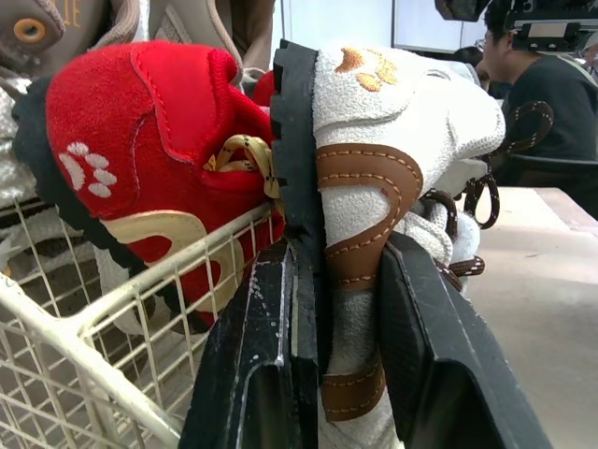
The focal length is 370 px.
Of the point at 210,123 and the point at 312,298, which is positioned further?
the point at 210,123

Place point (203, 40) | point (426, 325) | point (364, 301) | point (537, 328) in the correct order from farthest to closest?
point (537, 328), point (203, 40), point (364, 301), point (426, 325)

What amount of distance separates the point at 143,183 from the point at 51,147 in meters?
0.03

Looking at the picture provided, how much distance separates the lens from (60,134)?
104mm

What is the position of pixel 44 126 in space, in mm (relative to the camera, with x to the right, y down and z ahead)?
(-79, -28, 109)

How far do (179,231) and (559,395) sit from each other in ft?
0.81

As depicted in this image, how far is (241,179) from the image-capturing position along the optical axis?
0.12 metres

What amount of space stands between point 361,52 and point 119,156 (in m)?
0.07

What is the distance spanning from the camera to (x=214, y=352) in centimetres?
6.1

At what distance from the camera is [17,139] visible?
112mm

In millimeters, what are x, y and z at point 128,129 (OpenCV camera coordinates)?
(-50, -25, 103)

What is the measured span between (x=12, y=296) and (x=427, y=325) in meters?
0.09

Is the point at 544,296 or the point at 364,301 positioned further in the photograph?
the point at 544,296

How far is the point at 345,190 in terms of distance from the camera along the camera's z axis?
0.09 meters

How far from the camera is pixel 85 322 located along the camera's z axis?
0.259ft

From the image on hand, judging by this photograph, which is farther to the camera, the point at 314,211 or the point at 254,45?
the point at 254,45

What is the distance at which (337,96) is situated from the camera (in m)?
0.08

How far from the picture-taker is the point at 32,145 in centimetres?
11.1

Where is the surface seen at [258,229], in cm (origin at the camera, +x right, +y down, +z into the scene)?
(-1.6, 0.4, 12.6)

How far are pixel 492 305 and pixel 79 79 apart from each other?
1.085ft

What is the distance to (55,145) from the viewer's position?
0.10 metres

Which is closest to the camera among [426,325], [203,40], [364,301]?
[426,325]
